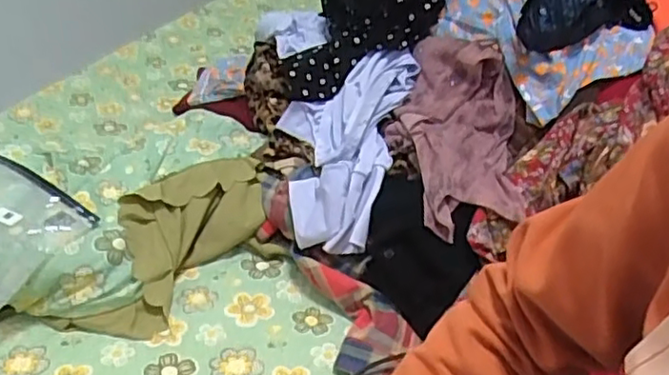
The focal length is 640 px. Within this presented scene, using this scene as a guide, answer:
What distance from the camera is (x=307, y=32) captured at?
104.4 cm

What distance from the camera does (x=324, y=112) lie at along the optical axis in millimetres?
911

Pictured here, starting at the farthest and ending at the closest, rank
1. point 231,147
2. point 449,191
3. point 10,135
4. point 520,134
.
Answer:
1. point 10,135
2. point 231,147
3. point 520,134
4. point 449,191

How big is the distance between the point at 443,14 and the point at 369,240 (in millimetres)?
340

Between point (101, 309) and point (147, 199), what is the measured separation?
15.6cm

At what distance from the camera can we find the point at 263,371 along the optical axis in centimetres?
70.1

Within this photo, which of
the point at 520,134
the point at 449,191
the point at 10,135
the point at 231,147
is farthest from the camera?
the point at 10,135

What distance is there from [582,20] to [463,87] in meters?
0.17

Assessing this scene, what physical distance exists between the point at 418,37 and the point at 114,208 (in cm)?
47.1

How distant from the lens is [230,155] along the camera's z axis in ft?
3.09

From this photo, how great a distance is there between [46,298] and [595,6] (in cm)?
76.8

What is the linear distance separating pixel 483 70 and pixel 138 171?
0.49 metres

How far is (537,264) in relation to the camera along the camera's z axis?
37.6 cm

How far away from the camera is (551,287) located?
35.1 centimetres

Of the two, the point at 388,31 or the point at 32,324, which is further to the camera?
the point at 388,31

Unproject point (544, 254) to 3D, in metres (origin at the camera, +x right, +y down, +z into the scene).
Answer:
(0.124, 0.040, 0.378)

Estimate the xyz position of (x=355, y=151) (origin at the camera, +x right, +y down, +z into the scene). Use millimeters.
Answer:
(28, -46, 820)

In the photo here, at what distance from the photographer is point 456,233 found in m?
0.71

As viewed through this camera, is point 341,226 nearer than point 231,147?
Yes

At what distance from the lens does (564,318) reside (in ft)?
1.14

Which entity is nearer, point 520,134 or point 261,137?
point 520,134

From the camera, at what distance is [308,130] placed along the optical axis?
0.91 metres

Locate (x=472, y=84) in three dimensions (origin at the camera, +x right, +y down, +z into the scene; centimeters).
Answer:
(18.0, -13.5, 83.4)
